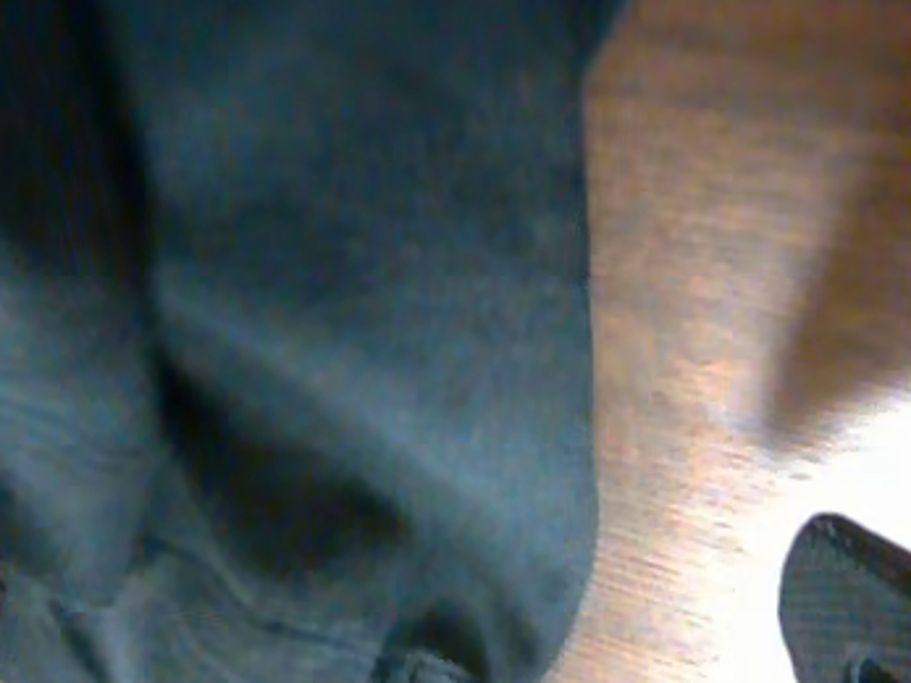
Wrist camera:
Advance the TCP 1 centimetre along its approach direction: would it remain short of the dark cloth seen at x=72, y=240?
[a] No [b] Yes
Answer: b
Up or down from the gripper's aim in the wrist cam: how far to the dark cloth?
[a] down 2.3 centimetres [b] up 2.3 centimetres
Answer: b
Does the dark cloth appear on the right-hand side relative to the gripper?
[a] No [b] Yes
Answer: a
